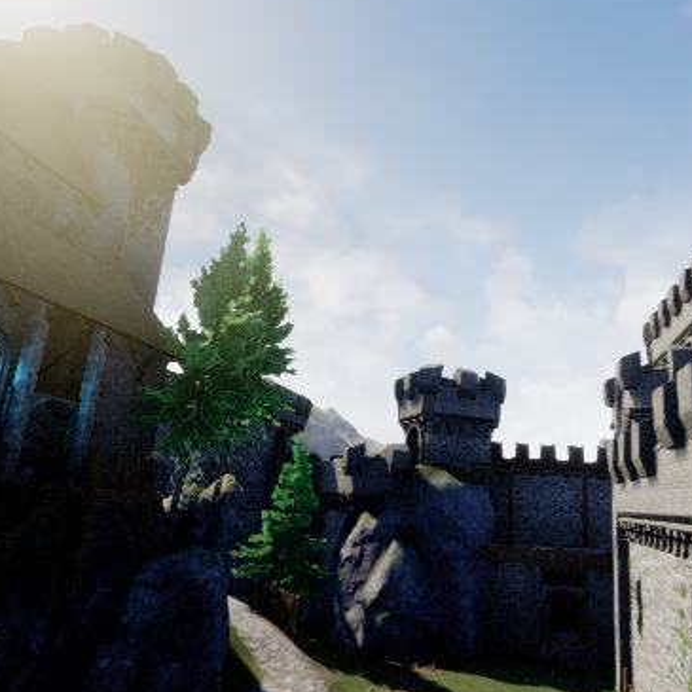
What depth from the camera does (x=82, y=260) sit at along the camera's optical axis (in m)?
24.8

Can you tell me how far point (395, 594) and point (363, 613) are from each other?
2.34 m

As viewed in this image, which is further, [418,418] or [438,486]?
[418,418]

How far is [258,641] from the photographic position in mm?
30349

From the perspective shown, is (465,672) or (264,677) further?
(465,672)

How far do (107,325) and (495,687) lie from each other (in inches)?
919

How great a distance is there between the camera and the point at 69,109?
2938 centimetres

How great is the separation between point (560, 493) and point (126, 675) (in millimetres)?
31427

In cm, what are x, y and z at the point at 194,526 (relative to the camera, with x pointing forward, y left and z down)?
(2723, 631, 776)

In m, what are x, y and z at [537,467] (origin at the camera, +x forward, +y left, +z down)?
(44.14, -14.54, 9.10)

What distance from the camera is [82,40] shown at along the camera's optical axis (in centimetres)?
2929

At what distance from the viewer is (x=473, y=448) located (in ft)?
141

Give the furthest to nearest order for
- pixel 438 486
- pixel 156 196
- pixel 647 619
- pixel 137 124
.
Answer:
pixel 438 486 > pixel 156 196 > pixel 137 124 > pixel 647 619

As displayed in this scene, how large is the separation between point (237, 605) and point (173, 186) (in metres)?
23.4

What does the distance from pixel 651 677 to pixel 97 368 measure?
78.2ft

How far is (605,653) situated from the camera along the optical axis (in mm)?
33222

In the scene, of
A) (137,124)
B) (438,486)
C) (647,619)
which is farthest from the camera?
(438,486)

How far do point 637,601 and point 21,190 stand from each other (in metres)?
29.5

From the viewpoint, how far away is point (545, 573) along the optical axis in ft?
125

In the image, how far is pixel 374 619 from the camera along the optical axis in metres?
34.0

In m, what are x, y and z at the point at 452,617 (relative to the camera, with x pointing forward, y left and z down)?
(34.17, -6.22, 15.39)

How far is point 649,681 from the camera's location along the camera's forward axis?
2248cm
